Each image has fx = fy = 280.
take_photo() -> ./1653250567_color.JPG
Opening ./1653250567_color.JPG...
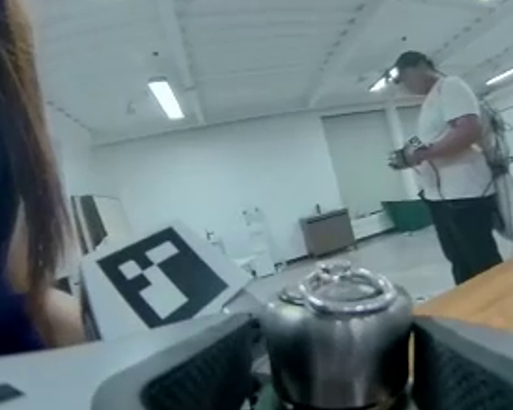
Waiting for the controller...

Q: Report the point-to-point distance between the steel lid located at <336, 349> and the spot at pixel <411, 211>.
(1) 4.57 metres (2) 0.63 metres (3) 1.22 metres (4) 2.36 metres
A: (1)
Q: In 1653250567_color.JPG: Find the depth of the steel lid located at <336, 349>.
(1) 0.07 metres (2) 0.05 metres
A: (1)
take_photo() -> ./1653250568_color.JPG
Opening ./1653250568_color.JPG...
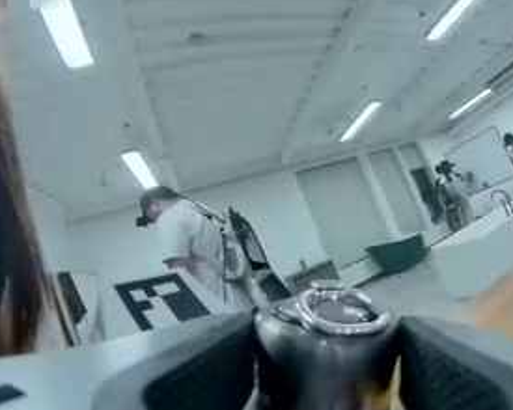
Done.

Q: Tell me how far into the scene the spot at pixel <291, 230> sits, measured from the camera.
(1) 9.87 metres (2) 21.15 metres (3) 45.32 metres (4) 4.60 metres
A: (4)
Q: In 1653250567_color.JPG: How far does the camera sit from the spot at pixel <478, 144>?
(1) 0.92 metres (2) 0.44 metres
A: (1)
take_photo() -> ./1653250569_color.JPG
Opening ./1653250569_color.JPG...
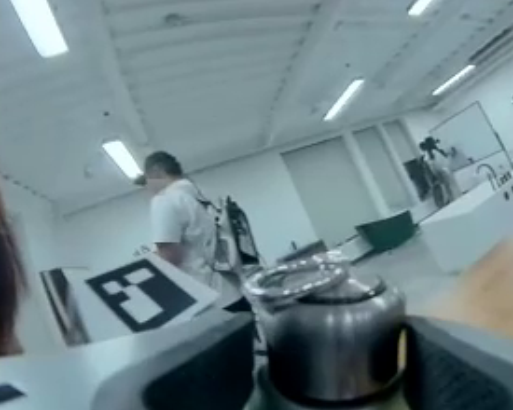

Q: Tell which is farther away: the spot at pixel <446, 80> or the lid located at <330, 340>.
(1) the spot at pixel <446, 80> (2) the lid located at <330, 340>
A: (1)
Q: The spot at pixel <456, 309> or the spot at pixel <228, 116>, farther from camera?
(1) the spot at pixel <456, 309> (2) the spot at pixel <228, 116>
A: (2)
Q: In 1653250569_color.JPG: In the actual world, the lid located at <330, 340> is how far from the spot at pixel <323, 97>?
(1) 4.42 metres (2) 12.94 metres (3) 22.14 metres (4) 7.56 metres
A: (1)
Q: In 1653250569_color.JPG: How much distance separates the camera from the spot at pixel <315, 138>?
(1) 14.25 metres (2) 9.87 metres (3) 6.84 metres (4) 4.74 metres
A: (4)
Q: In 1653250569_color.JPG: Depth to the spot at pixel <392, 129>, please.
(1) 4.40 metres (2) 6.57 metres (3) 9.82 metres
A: (1)
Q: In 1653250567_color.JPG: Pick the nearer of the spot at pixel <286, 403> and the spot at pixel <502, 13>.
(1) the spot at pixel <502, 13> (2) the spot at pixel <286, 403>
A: (2)
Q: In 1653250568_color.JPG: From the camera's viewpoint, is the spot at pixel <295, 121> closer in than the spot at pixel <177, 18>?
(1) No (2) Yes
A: (1)
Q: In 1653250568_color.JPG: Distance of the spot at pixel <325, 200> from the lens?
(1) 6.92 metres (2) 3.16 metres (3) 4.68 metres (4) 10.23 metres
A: (3)
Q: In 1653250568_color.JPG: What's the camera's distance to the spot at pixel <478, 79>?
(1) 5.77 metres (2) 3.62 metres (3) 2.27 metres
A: (2)
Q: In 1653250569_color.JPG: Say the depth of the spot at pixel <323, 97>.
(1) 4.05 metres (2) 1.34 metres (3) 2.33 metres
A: (1)
